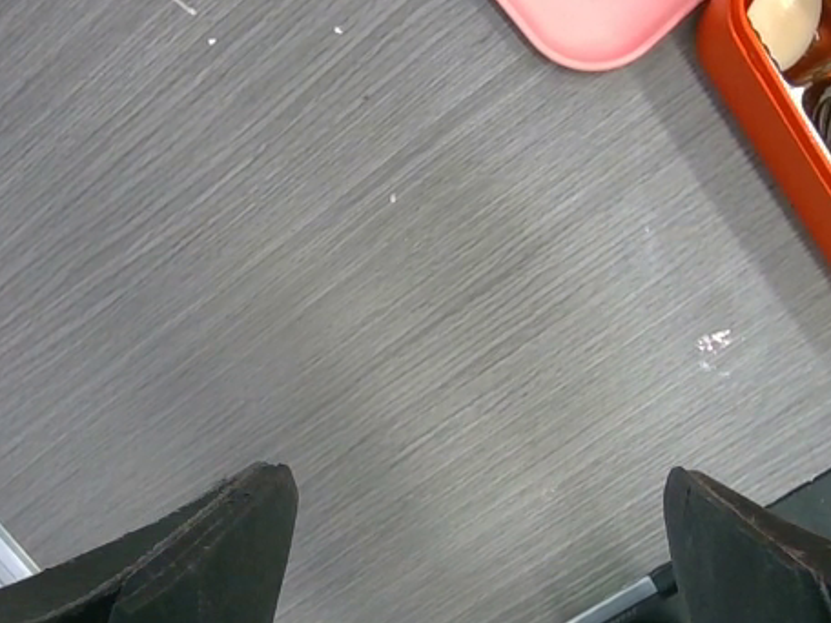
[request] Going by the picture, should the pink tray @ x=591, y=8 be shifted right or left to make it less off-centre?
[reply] Left.
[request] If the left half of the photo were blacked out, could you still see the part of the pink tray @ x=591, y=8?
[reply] Yes.
